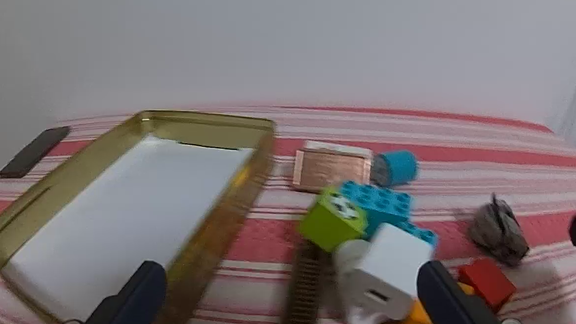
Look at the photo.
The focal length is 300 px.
Which side edge of the frame is the large blue studded brick at x=386, y=206 farthest from: left or right?
Left.
Is there more horizontal room between the blue cylinder at x=393, y=168 and the left edge of the photo than between it and the right edge?
Yes.
